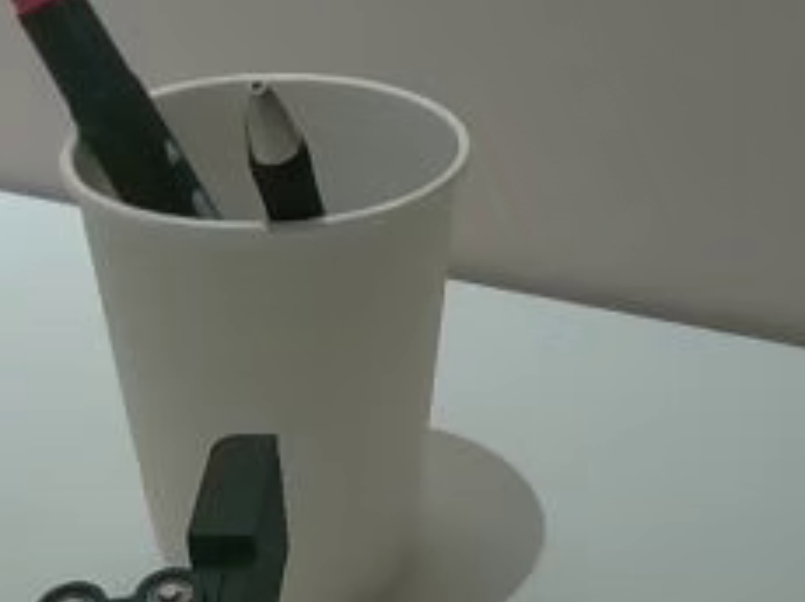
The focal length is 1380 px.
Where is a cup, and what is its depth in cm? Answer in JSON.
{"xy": [253, 323], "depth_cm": 27.6}
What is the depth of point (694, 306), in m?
0.471
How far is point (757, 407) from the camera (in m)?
0.421
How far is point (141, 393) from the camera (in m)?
0.298
